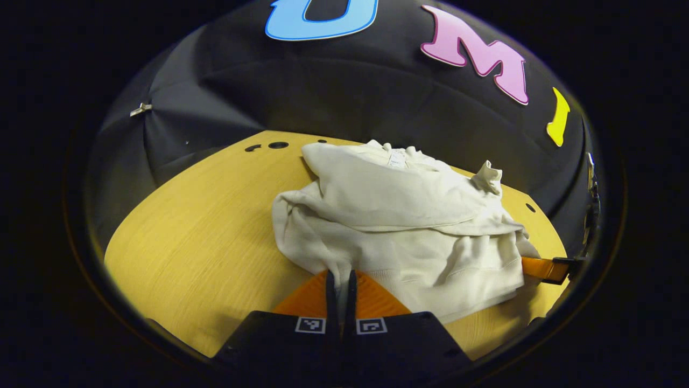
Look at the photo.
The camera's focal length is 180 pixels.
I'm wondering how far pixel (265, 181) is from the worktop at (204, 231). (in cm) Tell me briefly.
The straight-line distance between the worktop at (204, 231) and pixel (265, 181) is 13.9 cm.
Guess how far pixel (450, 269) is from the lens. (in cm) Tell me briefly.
The camera sees pixel (450, 269) at a depth of 14.8 cm.
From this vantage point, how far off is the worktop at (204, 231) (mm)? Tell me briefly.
The z-distance from the camera to the worktop at (204, 231) is 158 mm.
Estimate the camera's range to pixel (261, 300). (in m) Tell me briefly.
Relative to the camera, pixel (261, 300) sits at a depth of 0.113 m.
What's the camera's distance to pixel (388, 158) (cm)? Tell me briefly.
Pixel (388, 158) sits 39.5 cm from the camera.
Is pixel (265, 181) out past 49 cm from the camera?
No.
